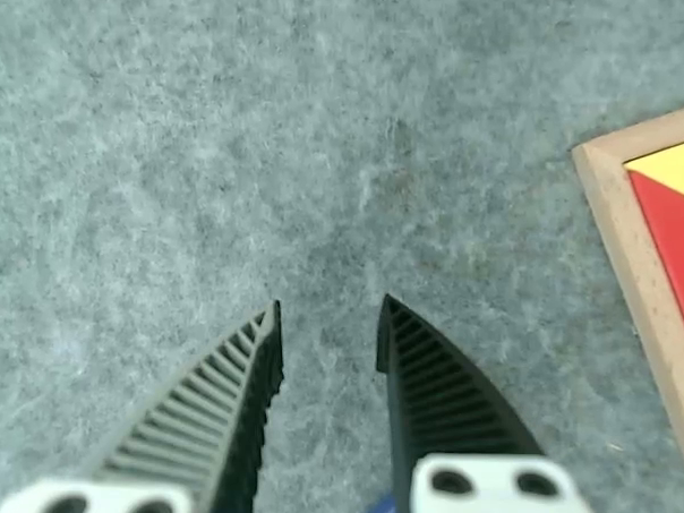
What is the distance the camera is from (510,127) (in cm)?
16.1

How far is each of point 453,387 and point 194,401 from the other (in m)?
0.05

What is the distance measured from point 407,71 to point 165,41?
76mm

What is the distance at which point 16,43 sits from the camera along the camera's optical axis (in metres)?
0.16

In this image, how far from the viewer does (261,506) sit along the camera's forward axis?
6.02 inches

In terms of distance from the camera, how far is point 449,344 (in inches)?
4.44

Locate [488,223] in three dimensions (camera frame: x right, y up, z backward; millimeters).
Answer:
(45, 10, -158)

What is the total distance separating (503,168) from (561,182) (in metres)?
0.02

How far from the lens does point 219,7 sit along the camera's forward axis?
16.1 centimetres

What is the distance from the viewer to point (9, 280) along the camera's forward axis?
6.00 inches

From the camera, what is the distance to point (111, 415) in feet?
0.50

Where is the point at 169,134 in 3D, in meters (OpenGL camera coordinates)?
(-0.053, 0.038, -0.157)

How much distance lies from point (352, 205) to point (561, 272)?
6.6 cm

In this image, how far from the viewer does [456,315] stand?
15.7 centimetres

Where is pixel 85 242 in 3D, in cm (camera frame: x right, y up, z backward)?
(-7.8, 0.4, -15.4)

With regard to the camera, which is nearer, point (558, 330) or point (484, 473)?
point (484, 473)

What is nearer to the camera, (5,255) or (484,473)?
(484,473)

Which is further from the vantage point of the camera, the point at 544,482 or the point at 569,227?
the point at 569,227

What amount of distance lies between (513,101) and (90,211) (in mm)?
134

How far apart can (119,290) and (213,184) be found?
0.04m

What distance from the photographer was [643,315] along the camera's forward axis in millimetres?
152
